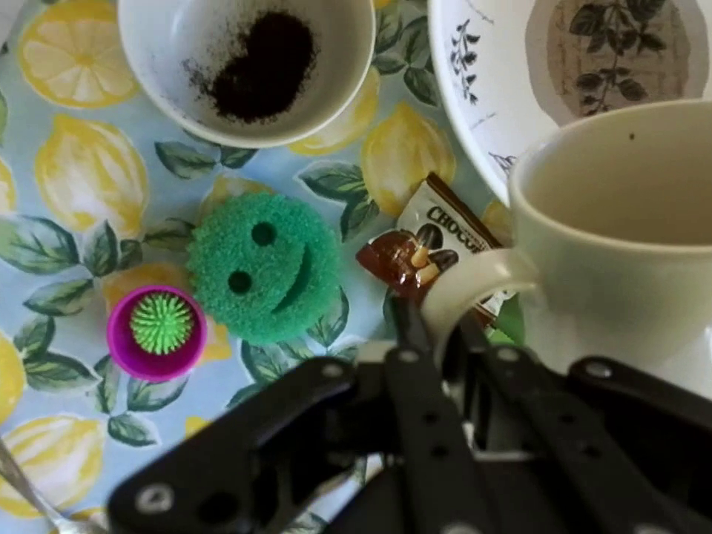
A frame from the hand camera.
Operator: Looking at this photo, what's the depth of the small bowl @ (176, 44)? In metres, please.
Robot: 0.346 metres.
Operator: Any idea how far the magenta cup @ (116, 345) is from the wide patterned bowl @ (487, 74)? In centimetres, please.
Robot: 28.8 centimetres.
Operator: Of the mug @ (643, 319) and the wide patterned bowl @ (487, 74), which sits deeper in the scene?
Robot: The wide patterned bowl.
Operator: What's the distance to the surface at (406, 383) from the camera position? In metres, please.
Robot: 0.112 metres.
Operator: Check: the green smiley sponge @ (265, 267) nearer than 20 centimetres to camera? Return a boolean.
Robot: False
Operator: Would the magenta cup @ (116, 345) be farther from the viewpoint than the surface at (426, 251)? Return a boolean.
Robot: False
